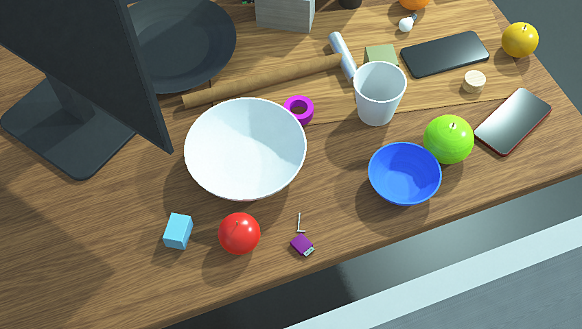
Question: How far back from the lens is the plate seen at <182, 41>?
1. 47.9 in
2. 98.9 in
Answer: 1.

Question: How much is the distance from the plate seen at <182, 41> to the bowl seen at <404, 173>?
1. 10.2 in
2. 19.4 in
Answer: 2.

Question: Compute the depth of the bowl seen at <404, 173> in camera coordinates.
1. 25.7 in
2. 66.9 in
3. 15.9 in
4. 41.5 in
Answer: 4.

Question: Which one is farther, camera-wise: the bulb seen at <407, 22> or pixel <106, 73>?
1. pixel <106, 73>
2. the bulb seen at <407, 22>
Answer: 2.

